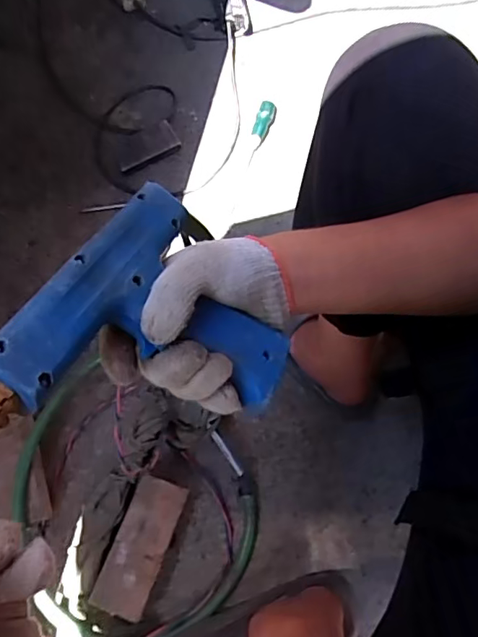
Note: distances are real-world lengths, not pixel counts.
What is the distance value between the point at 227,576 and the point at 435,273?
0.52m

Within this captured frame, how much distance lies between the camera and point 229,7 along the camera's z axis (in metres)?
0.94

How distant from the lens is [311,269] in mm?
367

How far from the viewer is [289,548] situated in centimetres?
73.8

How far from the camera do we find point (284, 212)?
88.4 centimetres

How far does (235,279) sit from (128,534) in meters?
0.49

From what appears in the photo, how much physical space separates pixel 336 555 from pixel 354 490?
87 millimetres

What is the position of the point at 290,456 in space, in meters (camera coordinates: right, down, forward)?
(0.076, 0.198, 0.772)

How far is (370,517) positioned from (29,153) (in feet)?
2.60

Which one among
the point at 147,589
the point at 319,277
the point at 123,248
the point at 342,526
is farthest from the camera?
the point at 342,526

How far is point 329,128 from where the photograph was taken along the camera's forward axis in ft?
1.58

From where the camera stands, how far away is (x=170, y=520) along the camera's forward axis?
0.70 m

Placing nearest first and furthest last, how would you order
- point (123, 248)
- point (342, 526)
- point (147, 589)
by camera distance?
point (123, 248) < point (147, 589) < point (342, 526)

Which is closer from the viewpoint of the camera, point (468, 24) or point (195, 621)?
point (195, 621)

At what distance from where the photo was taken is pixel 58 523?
734 millimetres

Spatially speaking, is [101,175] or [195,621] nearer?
[195,621]

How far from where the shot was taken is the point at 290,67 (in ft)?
3.23

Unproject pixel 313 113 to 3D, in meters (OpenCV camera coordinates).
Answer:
(0.147, -0.405, 0.958)

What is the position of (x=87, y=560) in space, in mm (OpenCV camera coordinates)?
(-192, 302, 694)

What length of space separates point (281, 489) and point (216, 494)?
92 mm

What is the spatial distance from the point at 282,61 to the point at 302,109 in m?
0.13

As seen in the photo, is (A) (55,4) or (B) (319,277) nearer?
(B) (319,277)

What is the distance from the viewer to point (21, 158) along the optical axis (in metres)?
0.86
